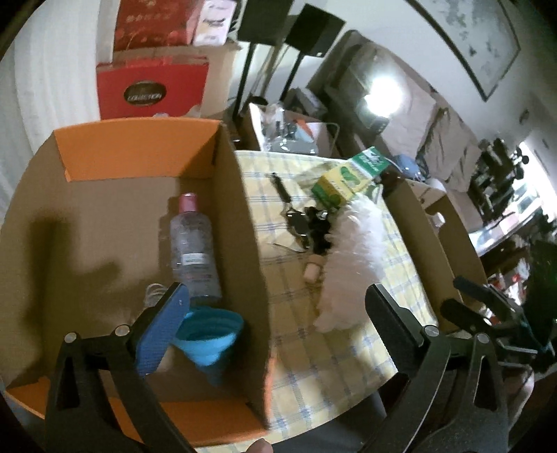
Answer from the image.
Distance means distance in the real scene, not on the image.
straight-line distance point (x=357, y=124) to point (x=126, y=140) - 0.72 metres
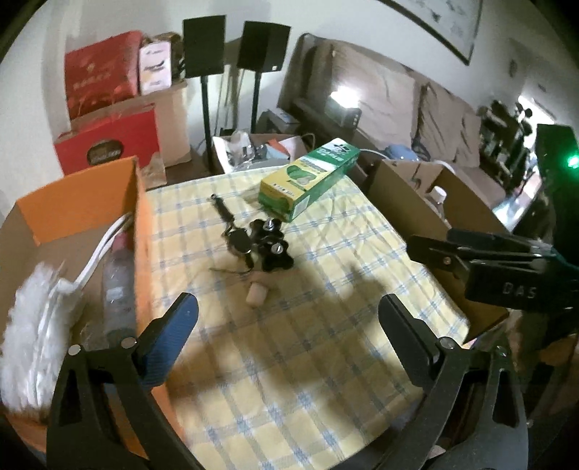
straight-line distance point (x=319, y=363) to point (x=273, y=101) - 1.15 metres
